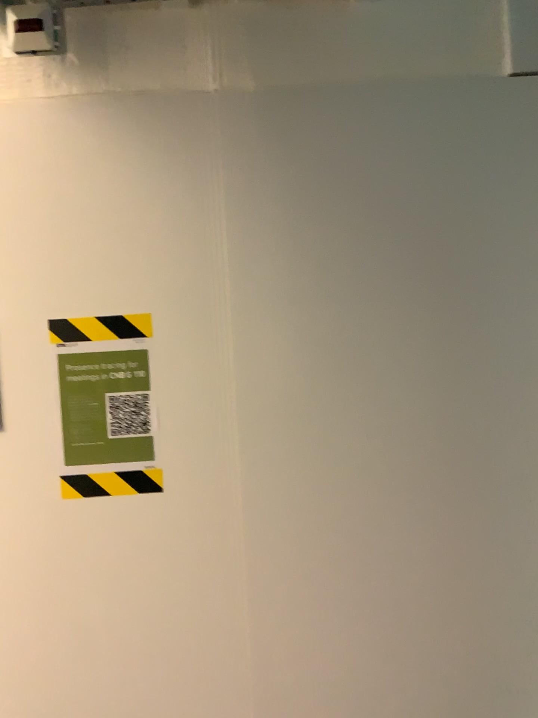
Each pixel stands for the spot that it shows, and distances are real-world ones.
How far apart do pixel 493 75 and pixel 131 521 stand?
1.17m

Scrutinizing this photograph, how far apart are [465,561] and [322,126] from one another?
93cm

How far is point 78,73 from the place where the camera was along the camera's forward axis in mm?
1227

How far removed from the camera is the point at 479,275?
1.21m

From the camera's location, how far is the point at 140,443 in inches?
48.4

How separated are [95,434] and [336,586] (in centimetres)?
59

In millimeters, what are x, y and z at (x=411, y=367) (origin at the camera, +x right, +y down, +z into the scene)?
(294, 33, 1216)

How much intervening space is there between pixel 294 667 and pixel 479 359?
29.2 inches

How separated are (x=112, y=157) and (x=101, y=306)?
11.8 inches

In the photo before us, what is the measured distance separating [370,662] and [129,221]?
3.39ft

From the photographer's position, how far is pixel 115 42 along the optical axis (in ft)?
4.01

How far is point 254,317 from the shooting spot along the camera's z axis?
1.22 m

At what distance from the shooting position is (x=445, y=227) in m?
1.20

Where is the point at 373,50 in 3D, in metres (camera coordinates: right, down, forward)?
(0.21, -0.61, 1.21)

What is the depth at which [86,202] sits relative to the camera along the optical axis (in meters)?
1.21

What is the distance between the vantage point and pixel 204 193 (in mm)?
1207

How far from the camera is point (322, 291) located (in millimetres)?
1218

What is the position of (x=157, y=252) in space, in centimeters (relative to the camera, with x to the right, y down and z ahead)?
(-23, -20, 122)
